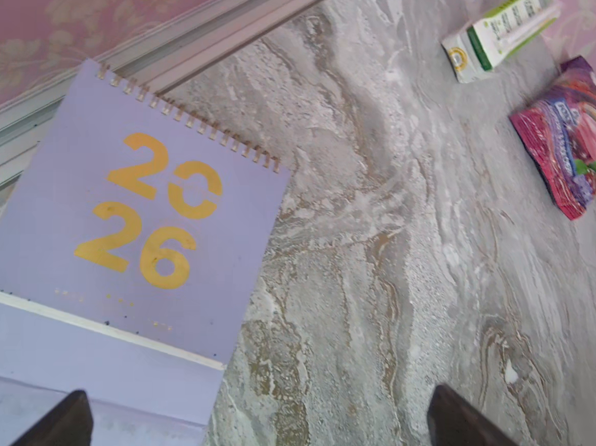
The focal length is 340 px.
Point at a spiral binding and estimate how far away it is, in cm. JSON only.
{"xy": [230, 141], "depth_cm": 24.0}
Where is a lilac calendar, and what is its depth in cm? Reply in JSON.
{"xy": [110, 281], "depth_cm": 20.0}
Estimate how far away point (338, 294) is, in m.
0.28
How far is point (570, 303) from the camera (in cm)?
38.7
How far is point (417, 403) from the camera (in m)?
0.29
